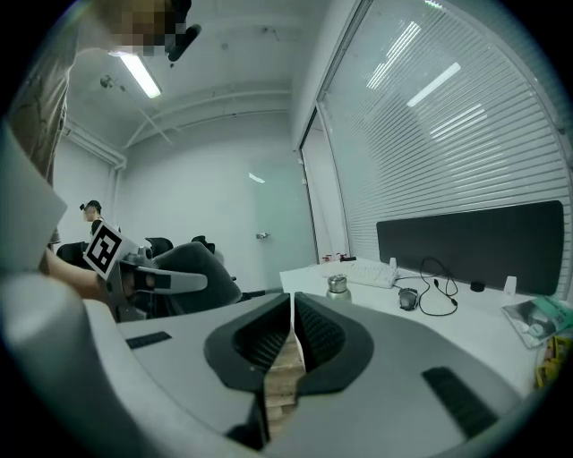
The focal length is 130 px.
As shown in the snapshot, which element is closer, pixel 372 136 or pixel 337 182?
pixel 372 136

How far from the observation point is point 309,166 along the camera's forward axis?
228.1 cm

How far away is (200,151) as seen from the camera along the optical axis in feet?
6.683

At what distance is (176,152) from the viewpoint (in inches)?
78.87

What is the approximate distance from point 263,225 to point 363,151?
1636mm

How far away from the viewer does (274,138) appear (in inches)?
83.33

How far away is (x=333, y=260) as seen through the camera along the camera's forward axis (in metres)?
2.219

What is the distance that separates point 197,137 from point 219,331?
3.188 meters

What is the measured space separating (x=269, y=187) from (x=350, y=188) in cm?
137.4

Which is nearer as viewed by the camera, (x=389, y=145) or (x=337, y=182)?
(x=389, y=145)

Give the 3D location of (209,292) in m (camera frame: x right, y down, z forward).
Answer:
(-0.122, 0.101, 0.179)

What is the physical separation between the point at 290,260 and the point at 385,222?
159.4 cm

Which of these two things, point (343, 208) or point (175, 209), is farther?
point (175, 209)

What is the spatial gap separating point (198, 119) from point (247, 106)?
1.013 metres

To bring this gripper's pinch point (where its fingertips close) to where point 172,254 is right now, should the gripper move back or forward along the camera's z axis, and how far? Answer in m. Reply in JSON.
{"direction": "forward", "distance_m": 0.053}

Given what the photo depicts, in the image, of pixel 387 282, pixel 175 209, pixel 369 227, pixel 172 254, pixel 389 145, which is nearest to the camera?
pixel 172 254

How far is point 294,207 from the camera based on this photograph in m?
2.061

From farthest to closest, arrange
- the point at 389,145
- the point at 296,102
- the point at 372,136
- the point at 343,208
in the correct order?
the point at 296,102
the point at 343,208
the point at 372,136
the point at 389,145

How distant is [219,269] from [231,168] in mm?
2280

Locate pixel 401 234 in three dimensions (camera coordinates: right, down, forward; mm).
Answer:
(536, 39, 533)

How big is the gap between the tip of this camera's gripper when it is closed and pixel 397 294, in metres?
0.502

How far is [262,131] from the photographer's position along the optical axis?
2121 millimetres

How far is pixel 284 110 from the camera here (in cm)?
218.7

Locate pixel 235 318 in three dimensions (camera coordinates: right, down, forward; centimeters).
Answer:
(-2.9, 5.0, 6.2)

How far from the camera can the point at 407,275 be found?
0.471 metres

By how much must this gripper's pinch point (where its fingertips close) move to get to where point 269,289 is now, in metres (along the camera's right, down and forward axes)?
(-0.302, 0.945, 1.919)

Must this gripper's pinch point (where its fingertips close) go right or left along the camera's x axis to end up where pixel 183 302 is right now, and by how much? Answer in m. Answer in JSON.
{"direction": "left", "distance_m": 0.148}
